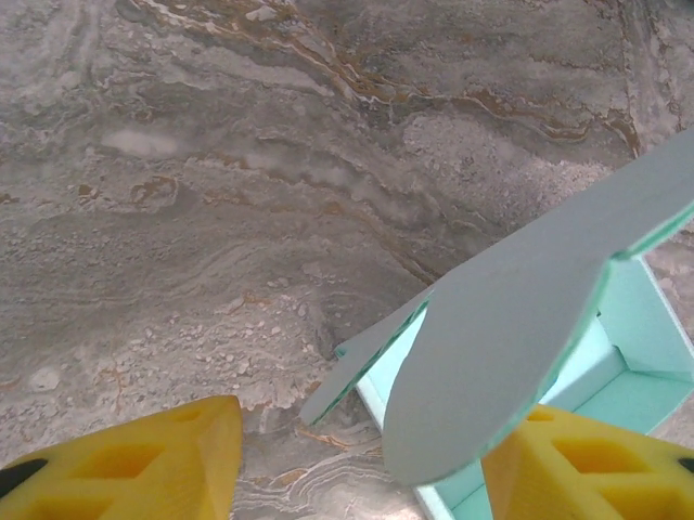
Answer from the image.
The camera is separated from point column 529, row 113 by 26.3 centimetres.
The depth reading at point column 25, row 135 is 19.3 centimetres.
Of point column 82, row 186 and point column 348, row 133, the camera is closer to point column 82, row 186.
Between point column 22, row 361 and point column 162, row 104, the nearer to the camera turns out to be point column 22, row 361.
